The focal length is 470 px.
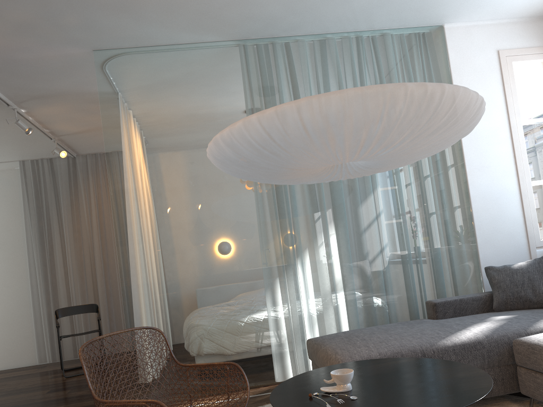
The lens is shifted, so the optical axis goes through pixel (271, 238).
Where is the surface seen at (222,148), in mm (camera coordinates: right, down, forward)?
(-236, -437, 2260)

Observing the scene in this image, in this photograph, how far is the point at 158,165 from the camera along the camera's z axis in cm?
360

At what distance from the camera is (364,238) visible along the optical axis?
3759mm

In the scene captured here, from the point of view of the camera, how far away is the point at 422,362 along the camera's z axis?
2079 mm

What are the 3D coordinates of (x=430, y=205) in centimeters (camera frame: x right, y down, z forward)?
(131, -27, 384)

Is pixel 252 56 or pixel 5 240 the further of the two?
pixel 5 240

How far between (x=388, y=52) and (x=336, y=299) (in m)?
2.08

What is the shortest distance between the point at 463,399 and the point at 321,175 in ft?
4.87

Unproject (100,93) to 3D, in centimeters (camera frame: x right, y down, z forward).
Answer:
(-131, -111, 358)

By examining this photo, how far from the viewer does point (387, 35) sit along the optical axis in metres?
3.89

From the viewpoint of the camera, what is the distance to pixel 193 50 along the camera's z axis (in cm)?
369

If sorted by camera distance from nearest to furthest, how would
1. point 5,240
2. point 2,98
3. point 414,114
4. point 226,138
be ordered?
point 414,114
point 226,138
point 2,98
point 5,240

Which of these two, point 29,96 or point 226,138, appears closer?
point 226,138

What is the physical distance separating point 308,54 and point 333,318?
2.13 metres

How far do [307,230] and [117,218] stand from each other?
1455mm

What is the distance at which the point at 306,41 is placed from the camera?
3.80 meters

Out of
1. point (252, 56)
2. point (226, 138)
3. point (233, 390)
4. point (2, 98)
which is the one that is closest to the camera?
point (226, 138)

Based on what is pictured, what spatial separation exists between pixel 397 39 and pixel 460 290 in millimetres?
2136

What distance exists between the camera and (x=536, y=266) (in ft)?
11.0

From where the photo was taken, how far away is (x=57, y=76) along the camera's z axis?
3966 mm

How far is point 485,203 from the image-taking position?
3899mm

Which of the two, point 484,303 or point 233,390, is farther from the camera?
point 484,303

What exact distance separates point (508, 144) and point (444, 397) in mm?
3066
